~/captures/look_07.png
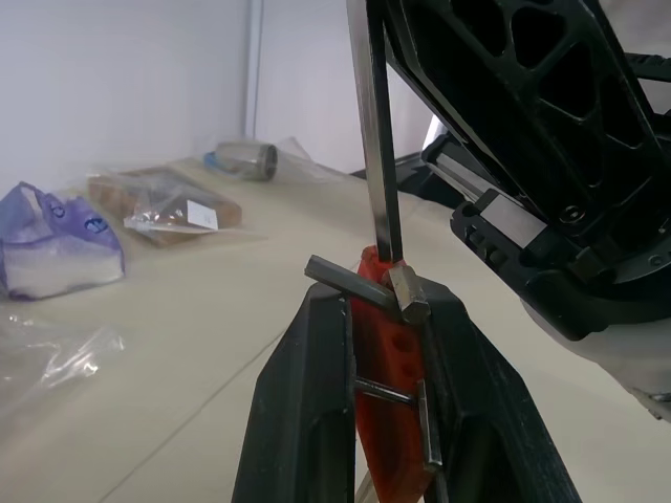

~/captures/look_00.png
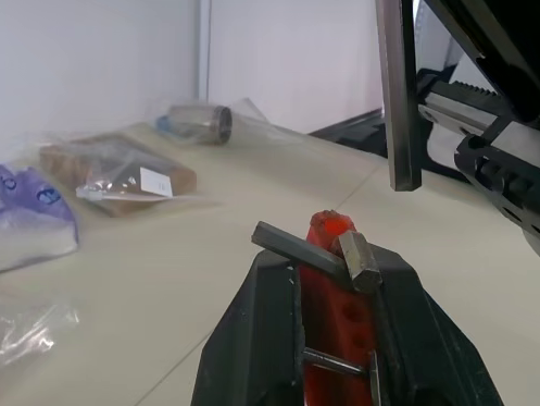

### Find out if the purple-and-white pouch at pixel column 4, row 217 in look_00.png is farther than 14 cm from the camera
yes

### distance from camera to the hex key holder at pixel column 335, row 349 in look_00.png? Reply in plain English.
The hex key holder at pixel column 335, row 349 in look_00.png lies at roughly 7.2 cm from the camera.

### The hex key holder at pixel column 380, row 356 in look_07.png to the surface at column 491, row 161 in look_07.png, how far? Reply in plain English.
The 3D distance between the hex key holder at pixel column 380, row 356 in look_07.png and the surface at column 491, row 161 in look_07.png comes to 4.2 cm.

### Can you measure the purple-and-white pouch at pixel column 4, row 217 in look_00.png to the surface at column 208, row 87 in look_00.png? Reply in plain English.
Measured in 3D, the distance from the purple-and-white pouch at pixel column 4, row 217 in look_00.png to the surface at column 208, row 87 in look_00.png is 78.9 cm.

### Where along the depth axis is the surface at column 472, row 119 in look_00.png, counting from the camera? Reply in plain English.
Along the camera's viewing axis, the surface at column 472, row 119 in look_00.png is 11.0 cm out.

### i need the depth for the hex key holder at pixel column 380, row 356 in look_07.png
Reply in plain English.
The camera sees the hex key holder at pixel column 380, row 356 in look_07.png at a depth of 7.7 cm.

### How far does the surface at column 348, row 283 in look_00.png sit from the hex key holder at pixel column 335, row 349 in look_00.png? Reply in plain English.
The direct distance between the hex key holder at pixel column 335, row 349 in look_00.png and the surface at column 348, row 283 in look_00.png works out to 1.2 cm.

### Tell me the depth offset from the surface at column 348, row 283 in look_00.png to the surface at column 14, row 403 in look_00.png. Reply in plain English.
Along the viewing axis, the surface at column 14, row 403 in look_00.png lies beyond the surface at column 348, row 283 in look_00.png by 18.2 cm.

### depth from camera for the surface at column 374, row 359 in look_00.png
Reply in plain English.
Judging by eye, the surface at column 374, row 359 in look_00.png is 6.6 cm from the camera.

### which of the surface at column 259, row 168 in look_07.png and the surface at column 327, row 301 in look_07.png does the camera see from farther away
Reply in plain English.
As for the surface at column 259, row 168 in look_07.png and the surface at column 327, row 301 in look_07.png, the farther away is the surface at column 259, row 168 in look_07.png.

